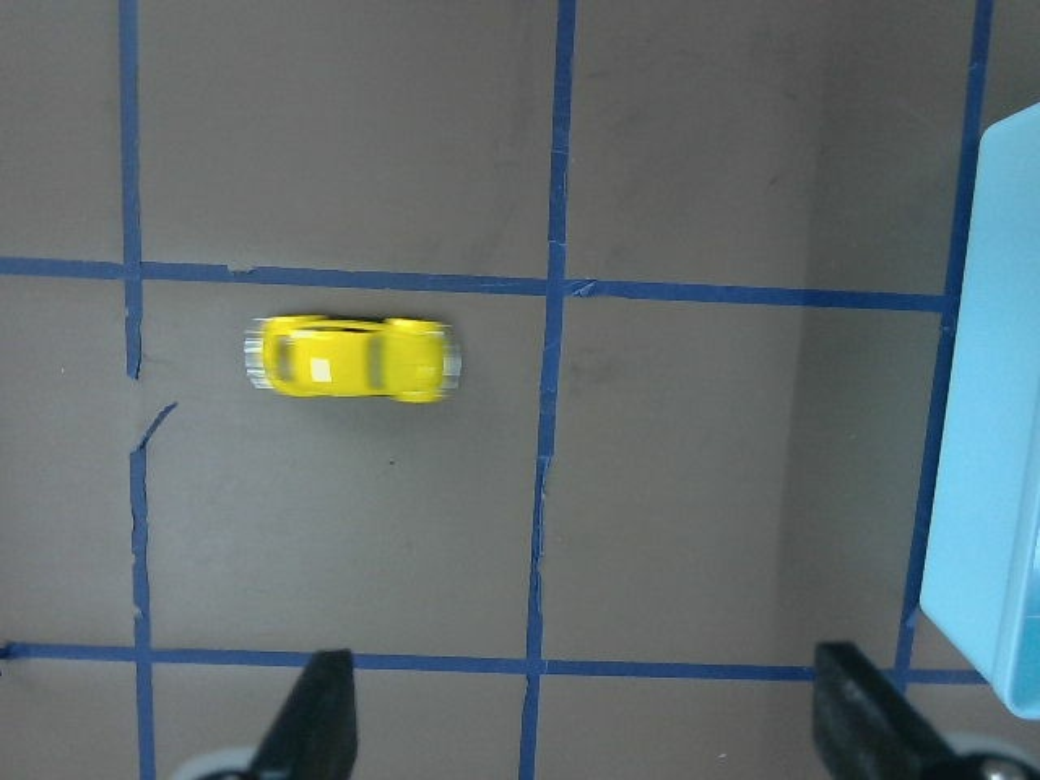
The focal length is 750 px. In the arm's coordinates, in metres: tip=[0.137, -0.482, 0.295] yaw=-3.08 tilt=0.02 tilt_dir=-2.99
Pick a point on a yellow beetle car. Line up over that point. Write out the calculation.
Yellow beetle car: at (304, 356)
Spot straight below the gripper: (537, 441)
Offset right in the image ≈ -0.131 m
Offset up in the image ≈ 0.055 m
Image right, in the arm's axes = (cos(yaw), sin(yaw)) = (cos(-3.08), sin(-3.08)) = (-0.998, -0.062)
Image up, in the arm's axes = (-sin(yaw), cos(yaw)) = (0.062, -0.998)
Move = offset right × image right + offset up × image up = -0.131 × (-0.998, -0.062) + 0.055 × (0.062, -0.998) = (0.134, -0.047) m
Target = tip + move = (0.137, -0.482) + (0.134, -0.047) = (0.271, -0.529) m
Distance to move = √(0.134² + (-0.047)²) = 0.142 m
Lined up before moving (within 0.02 m)? 0.142 ≥ 0.02, so no
